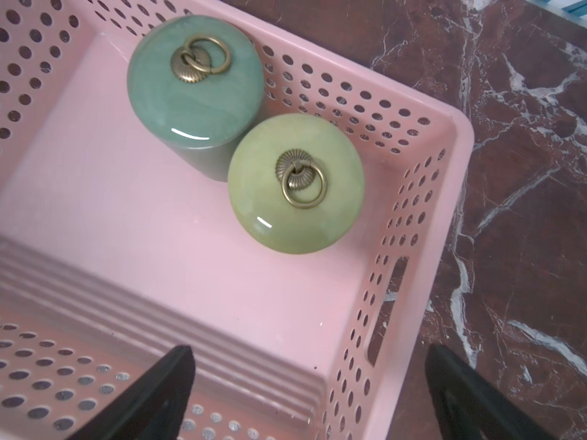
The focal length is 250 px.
Q: Assess if the surface at (145,102) is at a larger distance from the camera than the surface at (326,326). (yes/no)
A: no
Q: Say the depth of the surface at (109,98).
A: 23.6 cm
Q: In this picture, how far from the camera is the surface at (241,231)?
A: 22.4 cm
Q: i need the depth for the surface at (165,178)
A: 22.9 cm
Q: Is the surface at (106,77) less than 10 cm out from the lens? (yes/no)
A: no
Q: Where along the depth axis is the surface at (578,217), counting from the camera?
A: 23.1 cm
Q: distance the surface at (145,102) and the surface at (241,231)
A: 11.3 cm
Q: What's the spatial distance between the surface at (326,326) and the surface at (106,77)?
A: 29.1 cm
